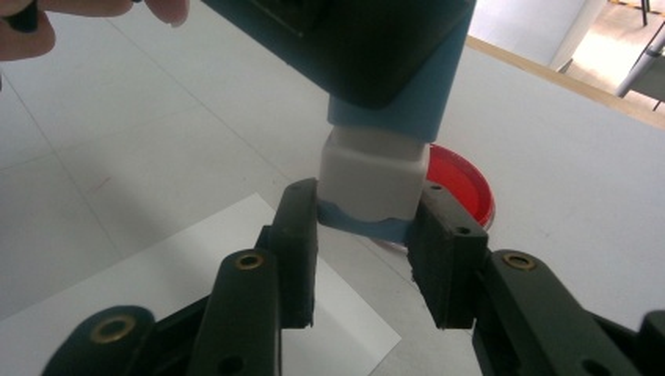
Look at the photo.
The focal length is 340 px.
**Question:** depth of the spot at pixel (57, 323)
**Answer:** 0.129 meters.

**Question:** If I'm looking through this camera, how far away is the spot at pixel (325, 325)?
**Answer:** 0.140 meters.

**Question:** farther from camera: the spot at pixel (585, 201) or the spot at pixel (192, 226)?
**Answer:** The spot at pixel (585, 201).

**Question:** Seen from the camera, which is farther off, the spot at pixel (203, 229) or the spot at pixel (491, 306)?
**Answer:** The spot at pixel (203, 229).

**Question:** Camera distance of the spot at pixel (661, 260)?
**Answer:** 0.188 meters.

